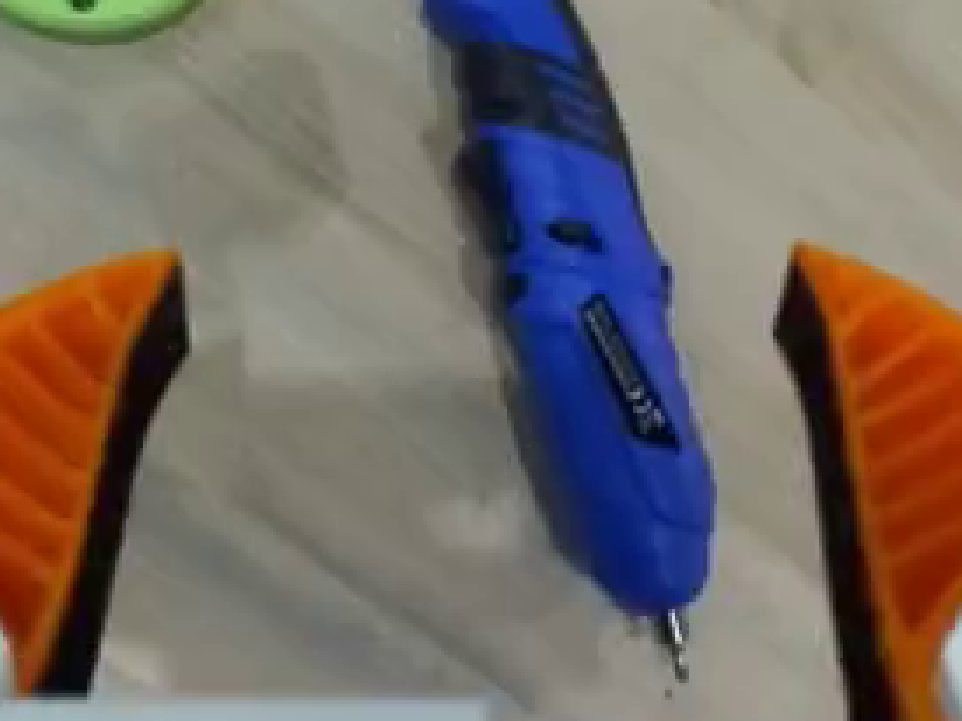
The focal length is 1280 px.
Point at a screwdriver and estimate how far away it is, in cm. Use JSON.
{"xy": [543, 166], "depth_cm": 37.3}
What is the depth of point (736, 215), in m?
0.445
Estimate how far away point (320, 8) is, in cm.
41.3
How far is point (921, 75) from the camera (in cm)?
46.9
